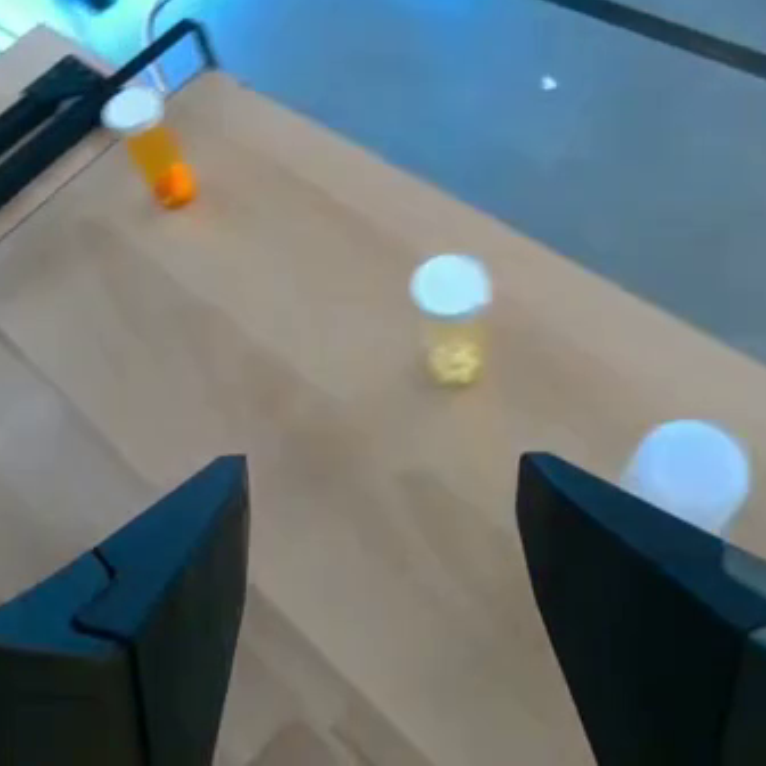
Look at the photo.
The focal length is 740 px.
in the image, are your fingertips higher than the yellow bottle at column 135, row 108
No
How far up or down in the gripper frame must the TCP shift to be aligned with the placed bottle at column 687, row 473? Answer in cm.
Down 5.4 cm
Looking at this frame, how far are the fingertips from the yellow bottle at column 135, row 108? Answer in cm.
Approximately 29.3 cm
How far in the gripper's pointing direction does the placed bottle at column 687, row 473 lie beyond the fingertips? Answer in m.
Approximately 0.096 m
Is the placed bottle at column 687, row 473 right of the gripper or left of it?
Right
